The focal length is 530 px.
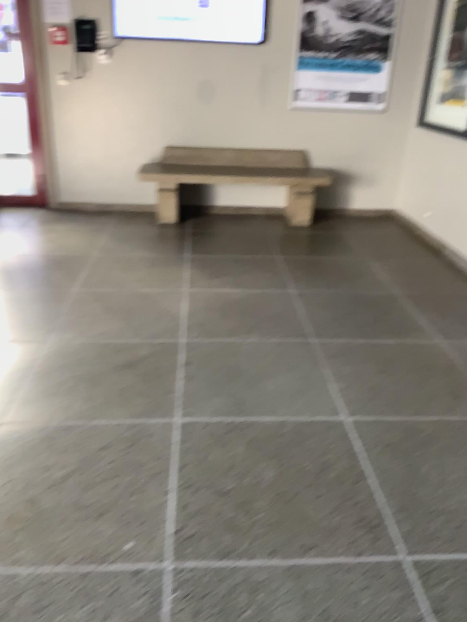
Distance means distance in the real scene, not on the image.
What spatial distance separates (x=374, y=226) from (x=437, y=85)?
128 cm

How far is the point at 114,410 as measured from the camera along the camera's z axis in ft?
7.13

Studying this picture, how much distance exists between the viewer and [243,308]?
10.3 feet

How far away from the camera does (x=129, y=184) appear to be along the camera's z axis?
489 cm

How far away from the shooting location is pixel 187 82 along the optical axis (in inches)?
184

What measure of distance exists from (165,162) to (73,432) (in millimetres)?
3184

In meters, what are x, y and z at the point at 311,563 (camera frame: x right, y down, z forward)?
(0.22, 0.74, 1.53)

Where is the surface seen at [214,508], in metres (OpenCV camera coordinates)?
(-0.07, 0.65, 1.72)

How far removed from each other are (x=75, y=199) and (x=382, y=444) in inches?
154

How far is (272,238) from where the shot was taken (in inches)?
177

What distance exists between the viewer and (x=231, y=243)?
14.1 ft

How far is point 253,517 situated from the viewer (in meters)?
1.68

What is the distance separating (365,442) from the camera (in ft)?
6.73

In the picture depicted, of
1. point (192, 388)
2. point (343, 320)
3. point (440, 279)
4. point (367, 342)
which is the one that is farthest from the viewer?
point (440, 279)

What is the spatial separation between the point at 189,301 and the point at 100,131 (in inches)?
96.2

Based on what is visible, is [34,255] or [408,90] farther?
[408,90]

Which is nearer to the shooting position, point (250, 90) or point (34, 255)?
point (34, 255)

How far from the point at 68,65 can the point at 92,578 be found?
439 cm

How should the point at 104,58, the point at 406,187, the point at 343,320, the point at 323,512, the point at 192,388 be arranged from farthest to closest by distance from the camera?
the point at 406,187 > the point at 104,58 > the point at 343,320 > the point at 192,388 > the point at 323,512

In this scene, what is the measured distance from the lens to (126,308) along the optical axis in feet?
10.0

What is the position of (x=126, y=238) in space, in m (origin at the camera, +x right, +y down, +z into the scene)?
(-0.88, -0.58, 4.31)

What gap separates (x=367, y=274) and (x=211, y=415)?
6.68 feet
